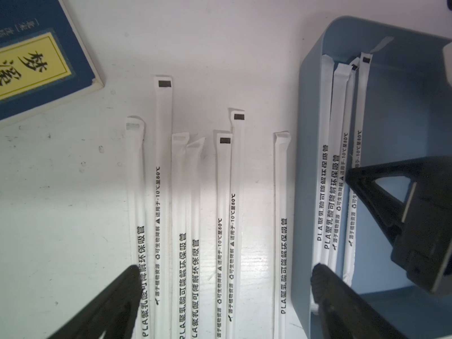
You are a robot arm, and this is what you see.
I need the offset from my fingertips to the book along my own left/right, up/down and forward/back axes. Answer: Head 14.5 cm left, 8.7 cm up and 8.9 cm forward.
